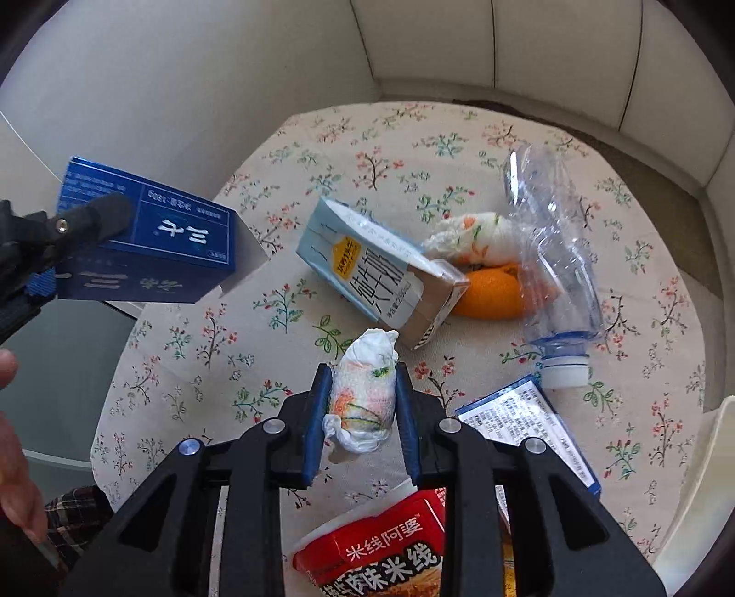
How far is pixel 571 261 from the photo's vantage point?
5.75 inches

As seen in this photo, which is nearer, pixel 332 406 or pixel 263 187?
pixel 332 406

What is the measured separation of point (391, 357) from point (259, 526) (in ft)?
0.270

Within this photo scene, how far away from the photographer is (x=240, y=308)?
0.783 ft

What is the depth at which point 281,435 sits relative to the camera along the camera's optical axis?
0.072 meters

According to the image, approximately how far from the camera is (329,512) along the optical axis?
0.156 meters

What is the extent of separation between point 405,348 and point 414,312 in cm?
4.1

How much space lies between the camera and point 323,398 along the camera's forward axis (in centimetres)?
9.8

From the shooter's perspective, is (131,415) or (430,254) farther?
(131,415)

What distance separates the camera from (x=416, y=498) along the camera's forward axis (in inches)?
4.24

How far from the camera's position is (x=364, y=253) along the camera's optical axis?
0.179m

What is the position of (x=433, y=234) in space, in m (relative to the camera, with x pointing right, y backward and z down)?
(0.055, -0.209, -0.054)

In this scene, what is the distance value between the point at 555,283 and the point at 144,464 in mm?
392

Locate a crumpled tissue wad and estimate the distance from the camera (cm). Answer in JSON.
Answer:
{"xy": [365, 395], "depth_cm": 10.1}

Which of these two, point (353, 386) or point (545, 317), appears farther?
point (545, 317)

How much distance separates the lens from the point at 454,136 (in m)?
0.251

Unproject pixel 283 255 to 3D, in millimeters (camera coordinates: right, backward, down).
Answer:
(-71, -249, -44)

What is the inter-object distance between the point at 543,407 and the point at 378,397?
0.109 m
